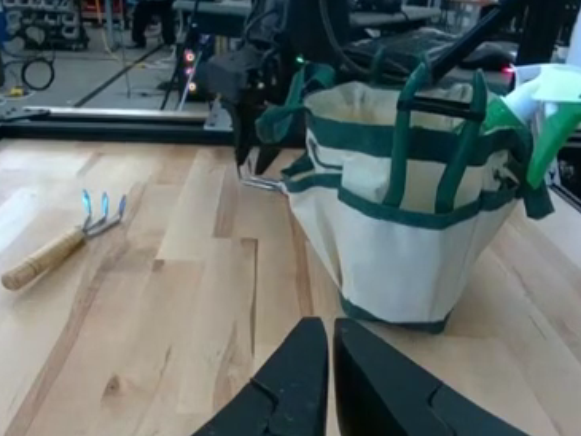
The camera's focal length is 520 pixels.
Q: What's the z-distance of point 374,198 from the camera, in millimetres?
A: 316 mm.
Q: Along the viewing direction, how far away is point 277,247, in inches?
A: 18.5 in.
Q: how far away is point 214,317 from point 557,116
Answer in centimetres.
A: 26.4 cm.
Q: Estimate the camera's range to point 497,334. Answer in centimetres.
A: 38.6 cm.
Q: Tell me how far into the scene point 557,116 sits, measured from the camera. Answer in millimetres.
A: 302 mm.
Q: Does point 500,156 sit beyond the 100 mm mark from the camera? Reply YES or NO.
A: YES.
